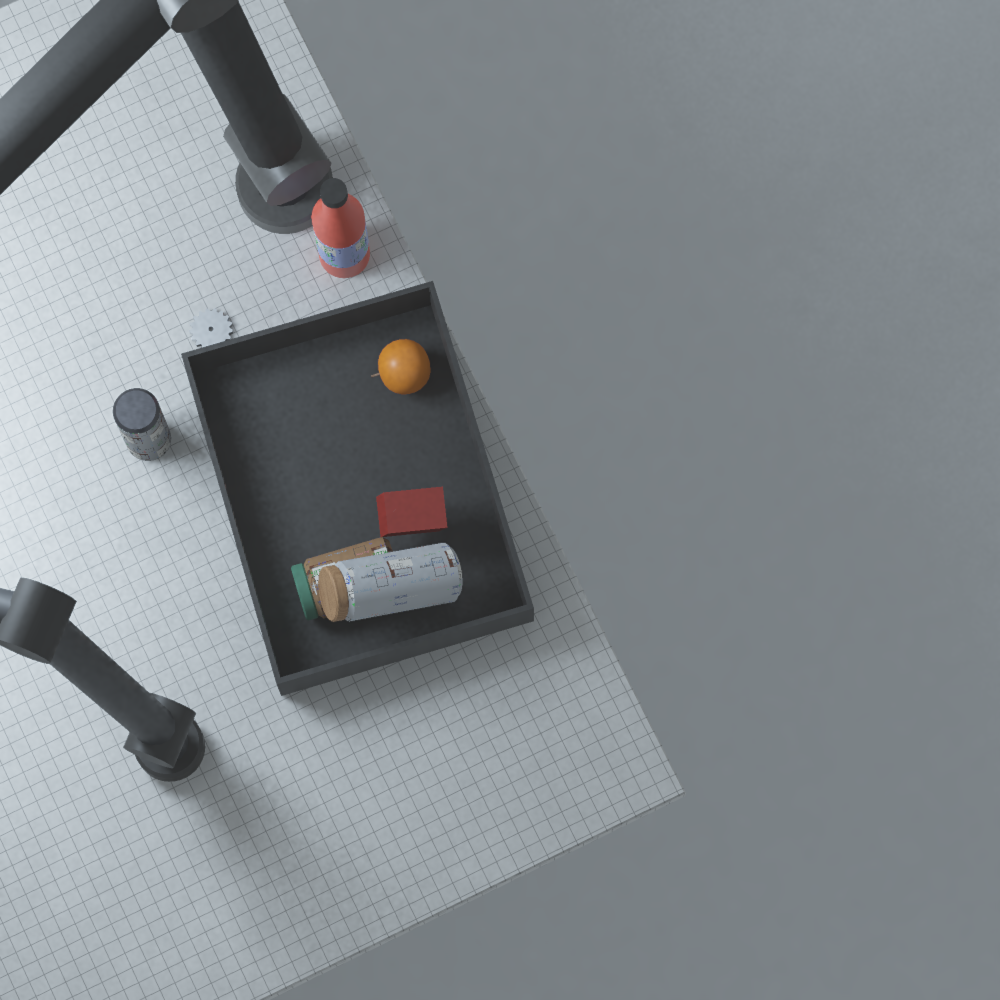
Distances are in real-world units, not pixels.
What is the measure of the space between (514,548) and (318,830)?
387 millimetres

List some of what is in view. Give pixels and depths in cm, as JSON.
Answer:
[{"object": "gear", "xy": [209, 323], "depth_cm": 396.0}, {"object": "block", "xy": [411, 511], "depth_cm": 380.8}]

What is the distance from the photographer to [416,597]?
377.2cm

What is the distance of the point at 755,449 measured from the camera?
4722 mm

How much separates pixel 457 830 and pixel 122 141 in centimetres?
91.0

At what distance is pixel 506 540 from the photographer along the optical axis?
384.5 centimetres

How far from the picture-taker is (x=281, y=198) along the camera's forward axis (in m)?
3.873

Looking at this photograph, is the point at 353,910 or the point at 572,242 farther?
the point at 572,242

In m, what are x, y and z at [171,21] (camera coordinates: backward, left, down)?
(-3.239, 0.313, -0.455)

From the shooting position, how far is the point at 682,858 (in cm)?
459.2

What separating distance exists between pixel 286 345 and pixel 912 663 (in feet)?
3.755

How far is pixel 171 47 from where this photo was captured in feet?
13.279

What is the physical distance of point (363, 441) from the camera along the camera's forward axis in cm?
393.1

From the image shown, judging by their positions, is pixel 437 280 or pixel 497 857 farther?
pixel 437 280

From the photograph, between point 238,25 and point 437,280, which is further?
point 437,280

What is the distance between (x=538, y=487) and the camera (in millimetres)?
4712

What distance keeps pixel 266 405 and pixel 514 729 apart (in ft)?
1.561

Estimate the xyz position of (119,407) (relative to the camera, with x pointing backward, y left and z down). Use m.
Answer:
(-3.807, 0.426, -0.103)
